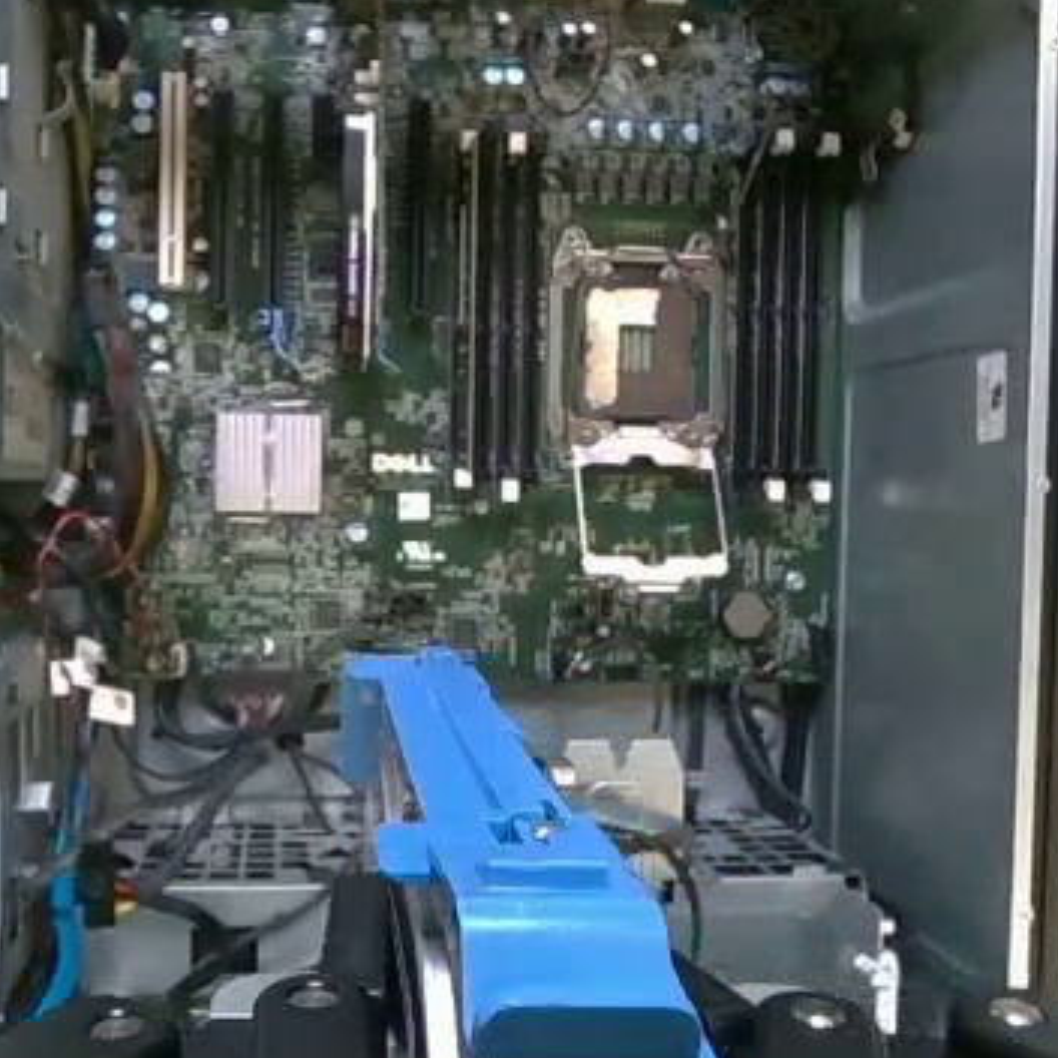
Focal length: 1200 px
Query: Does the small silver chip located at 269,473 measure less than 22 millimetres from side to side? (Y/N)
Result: N.
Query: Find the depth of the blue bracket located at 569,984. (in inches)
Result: I'd estimate 4.1 inches.
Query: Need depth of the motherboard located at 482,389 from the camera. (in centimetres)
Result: The motherboard located at 482,389 sits about 50.6 centimetres away.
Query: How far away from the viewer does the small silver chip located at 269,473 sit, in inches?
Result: The small silver chip located at 269,473 sits about 19.5 inches away.
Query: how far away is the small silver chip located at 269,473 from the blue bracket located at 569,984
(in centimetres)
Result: I'd say 40.5 centimetres.
